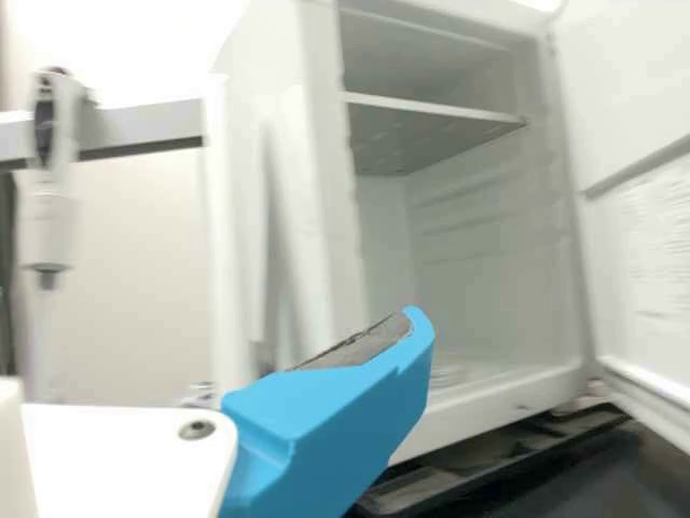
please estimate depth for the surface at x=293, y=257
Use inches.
16.2 in
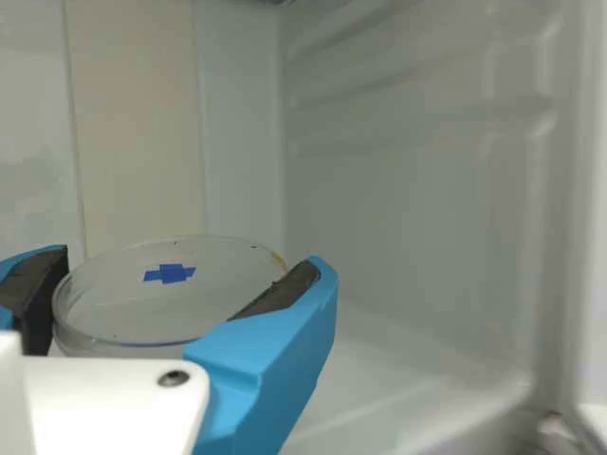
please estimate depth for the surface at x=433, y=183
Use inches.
10.3 in
